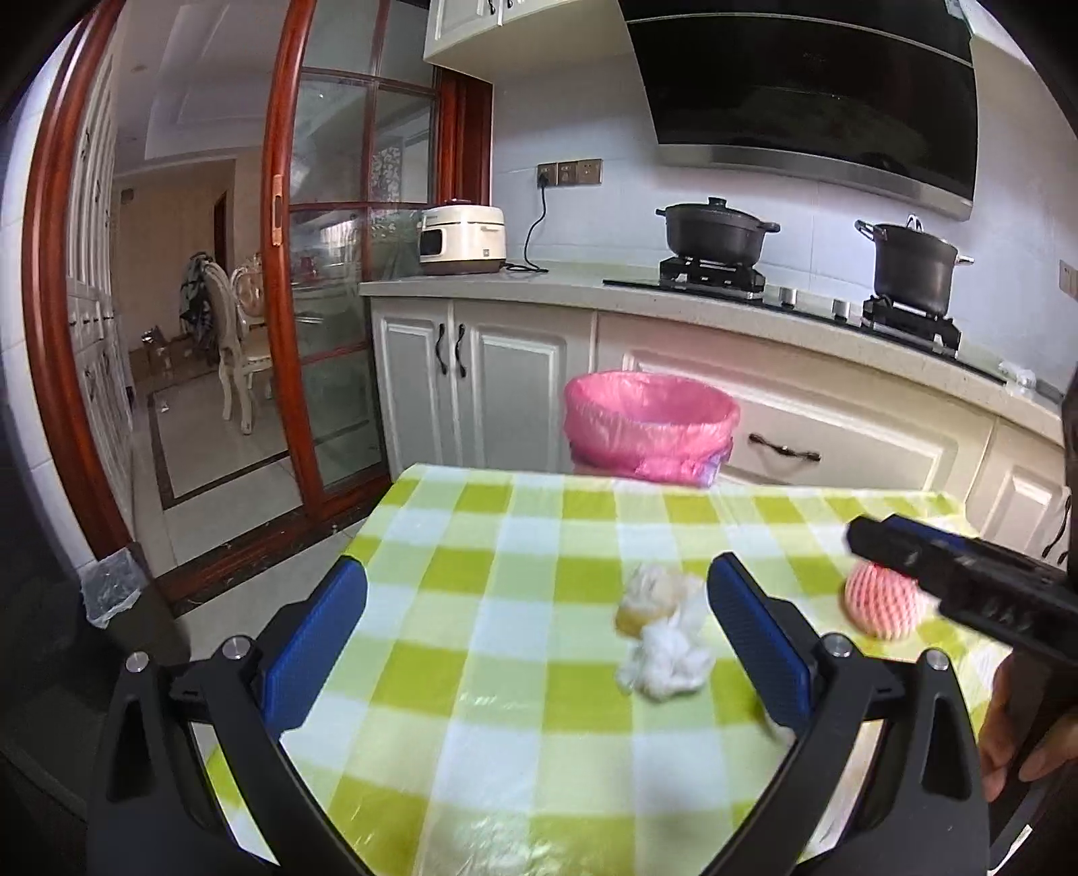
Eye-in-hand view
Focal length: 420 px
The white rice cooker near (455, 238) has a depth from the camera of 1123 mm.
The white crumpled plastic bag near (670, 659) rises 49 mm from the tabletop.
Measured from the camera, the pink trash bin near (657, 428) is 456 mm away.
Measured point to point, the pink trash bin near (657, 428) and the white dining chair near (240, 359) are 2384 mm apart.
